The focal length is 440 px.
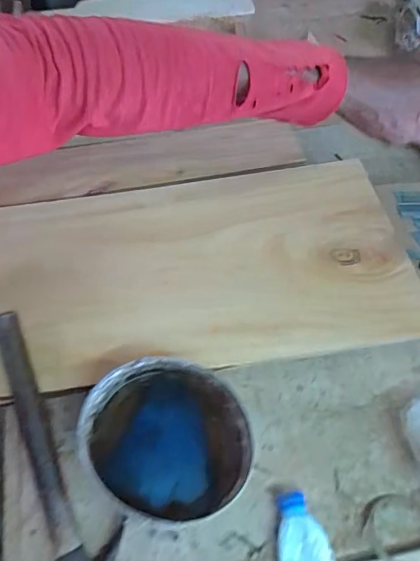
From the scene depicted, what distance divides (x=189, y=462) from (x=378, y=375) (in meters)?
0.32

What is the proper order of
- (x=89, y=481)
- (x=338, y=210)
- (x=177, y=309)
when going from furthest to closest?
1. (x=338, y=210)
2. (x=177, y=309)
3. (x=89, y=481)

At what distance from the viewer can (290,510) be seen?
0.56 metres

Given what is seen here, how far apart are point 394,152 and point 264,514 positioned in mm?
653

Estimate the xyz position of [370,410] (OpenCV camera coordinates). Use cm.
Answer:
(20.9, 16.7, 64.5)

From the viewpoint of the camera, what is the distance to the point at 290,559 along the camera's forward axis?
53.8 cm

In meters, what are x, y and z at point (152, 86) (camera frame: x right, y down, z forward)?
(-0.045, -0.154, 0.328)

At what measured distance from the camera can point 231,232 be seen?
701 mm

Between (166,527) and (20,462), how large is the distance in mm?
207

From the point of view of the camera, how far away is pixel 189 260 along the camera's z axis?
0.67m

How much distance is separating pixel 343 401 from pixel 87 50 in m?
0.55

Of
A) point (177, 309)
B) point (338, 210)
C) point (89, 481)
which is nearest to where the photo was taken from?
point (89, 481)

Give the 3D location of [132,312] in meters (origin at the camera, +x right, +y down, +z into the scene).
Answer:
(-0.113, 0.043, 0.630)

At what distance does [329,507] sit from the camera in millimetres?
590

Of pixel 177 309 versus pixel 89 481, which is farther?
pixel 177 309

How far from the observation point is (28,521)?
1.794 ft

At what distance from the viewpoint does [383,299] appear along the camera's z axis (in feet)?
2.21

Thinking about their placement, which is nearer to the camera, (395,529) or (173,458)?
(173,458)

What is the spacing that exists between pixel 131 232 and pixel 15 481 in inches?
14.64

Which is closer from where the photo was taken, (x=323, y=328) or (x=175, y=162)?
(x=323, y=328)

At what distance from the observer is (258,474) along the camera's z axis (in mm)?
597

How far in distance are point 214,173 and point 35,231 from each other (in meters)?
0.32

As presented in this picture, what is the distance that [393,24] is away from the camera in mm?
1112
